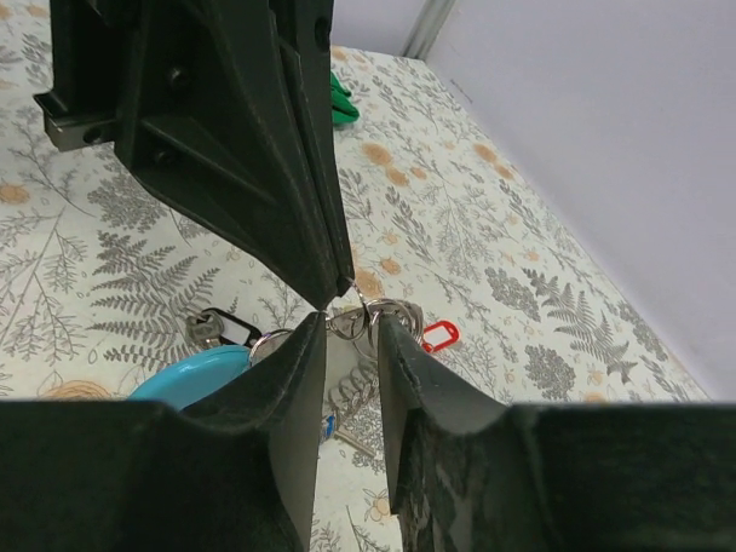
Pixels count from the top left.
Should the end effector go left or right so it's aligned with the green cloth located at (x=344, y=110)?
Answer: Left
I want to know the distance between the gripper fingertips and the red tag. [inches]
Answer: 10.9 inches
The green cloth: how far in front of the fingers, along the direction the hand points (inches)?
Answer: 16.2 inches
